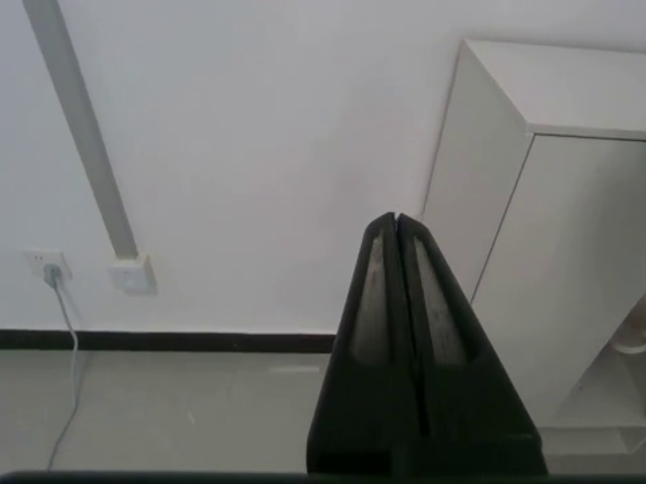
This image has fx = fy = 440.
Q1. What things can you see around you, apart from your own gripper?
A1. Wall, cabinet, floor, baseboard, wall outlets, plugged-in cable, grey strip on the wall

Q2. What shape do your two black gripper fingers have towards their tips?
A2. Tapered, narrowing to a point

Q3. Next, the distance between the spot at pixel (189,445) and the cabinet seen at (578,93). Answer in metres. A rough figure will do.
A3. 0.81

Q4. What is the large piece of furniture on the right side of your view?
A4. A white cabinet

